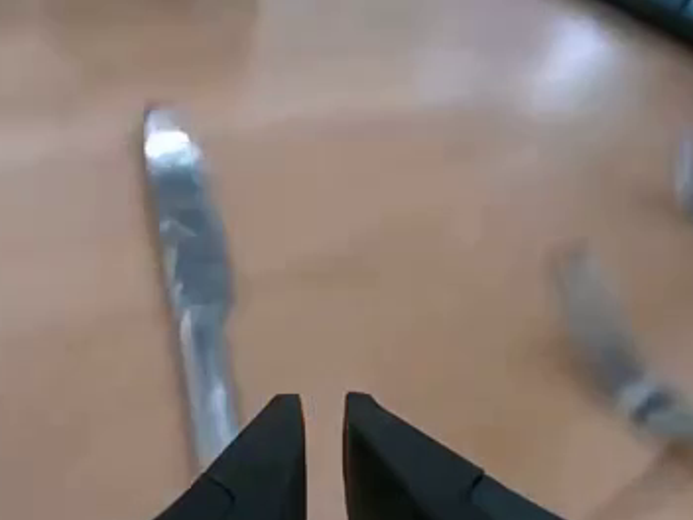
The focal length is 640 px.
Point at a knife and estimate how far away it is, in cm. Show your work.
Position in the image: (189, 239)
Endpoints: (168, 289), (232, 278)
Apparent size = √((232 - 168)² + (289 - 278)²) = 65 px
Real size ≈ 2.0 cm
Distance from the camera = focal length · real size / apparent size = 640 · 2.0 / 65 = 19.7 cm
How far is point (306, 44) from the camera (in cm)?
33.9
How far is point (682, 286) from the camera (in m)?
0.257
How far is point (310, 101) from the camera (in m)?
0.292
